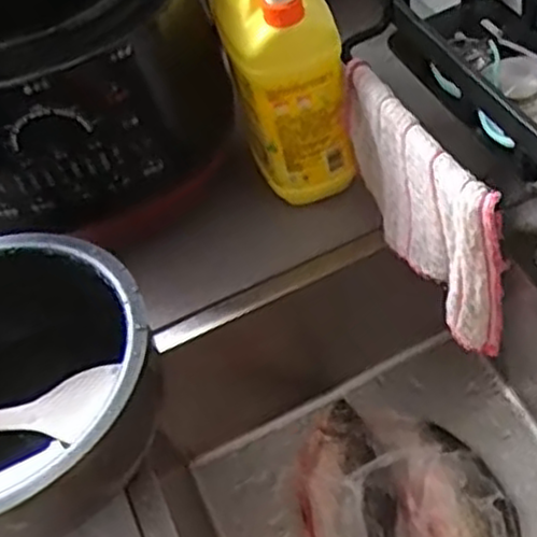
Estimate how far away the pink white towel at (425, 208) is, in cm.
65.9
